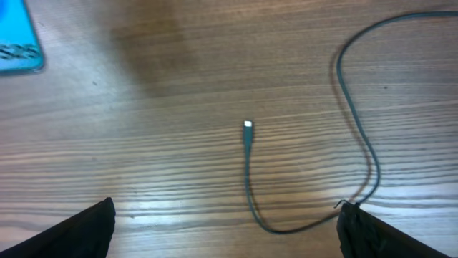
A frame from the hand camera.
Forward gap along the approach axis between gripper tips and the phone in millimetres? Answer in a sentence. Along where the gripper points, the separation between its tips and the phone is 77mm.
Need the vertical delta between the gripper's pointing axis and the phone in gripper coordinates. [millimetres] Answer in a sentence. In the end effector frame, the vertical misalignment between the approach axis and the phone is 54mm up.
In this wrist-cam shot, is the phone on the left or the right side of the fingers? Answer in a sentence. In the photo, the phone is found to the left of the gripper.
